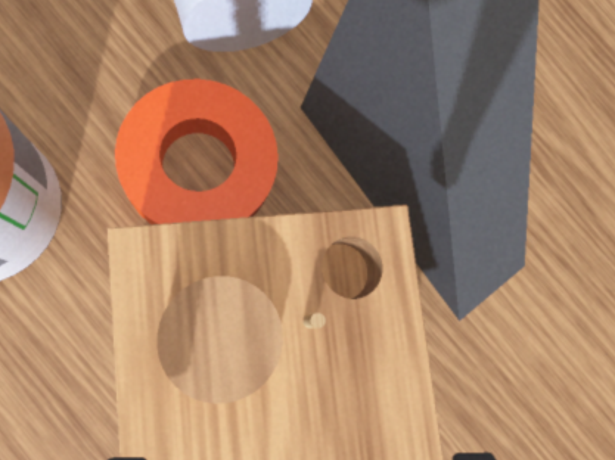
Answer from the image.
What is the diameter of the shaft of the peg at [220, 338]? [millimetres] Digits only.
35

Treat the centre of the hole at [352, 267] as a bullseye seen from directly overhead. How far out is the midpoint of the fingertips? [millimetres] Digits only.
59

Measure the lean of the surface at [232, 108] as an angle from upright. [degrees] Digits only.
90

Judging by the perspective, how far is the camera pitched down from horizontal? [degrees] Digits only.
76

